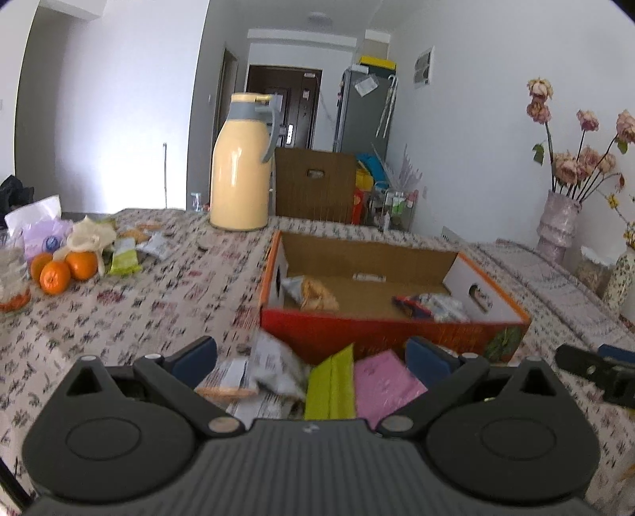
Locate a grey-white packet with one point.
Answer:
(274, 365)

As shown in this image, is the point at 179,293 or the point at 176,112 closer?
the point at 179,293

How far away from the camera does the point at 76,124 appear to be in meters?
2.214

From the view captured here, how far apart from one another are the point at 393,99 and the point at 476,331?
317.6cm

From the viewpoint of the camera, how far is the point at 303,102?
4.372 m

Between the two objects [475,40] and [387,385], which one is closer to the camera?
[387,385]

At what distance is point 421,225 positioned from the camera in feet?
6.645

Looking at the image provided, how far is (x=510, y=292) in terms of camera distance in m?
0.533

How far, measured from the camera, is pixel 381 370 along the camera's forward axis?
249mm

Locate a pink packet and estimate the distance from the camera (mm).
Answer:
[382,381], 236 mm

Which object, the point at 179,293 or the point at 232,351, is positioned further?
the point at 179,293

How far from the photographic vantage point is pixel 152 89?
7.218ft

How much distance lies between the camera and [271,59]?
3.984 metres

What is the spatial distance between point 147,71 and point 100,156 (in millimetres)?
1030

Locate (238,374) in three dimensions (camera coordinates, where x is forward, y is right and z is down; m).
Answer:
(0.229, -0.061, 0.090)

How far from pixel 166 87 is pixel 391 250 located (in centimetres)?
284.3

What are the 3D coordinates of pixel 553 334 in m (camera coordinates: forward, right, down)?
(0.390, 0.430, 0.123)

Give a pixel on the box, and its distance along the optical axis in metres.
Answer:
(380, 331), 0.278 metres

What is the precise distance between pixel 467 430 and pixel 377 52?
4181 mm

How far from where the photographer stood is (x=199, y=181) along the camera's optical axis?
3038 mm

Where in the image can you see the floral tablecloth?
(159, 301)

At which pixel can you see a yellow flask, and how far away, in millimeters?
[239, 166], 602 millimeters

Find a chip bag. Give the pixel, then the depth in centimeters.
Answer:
[311,293], 38.2 centimeters
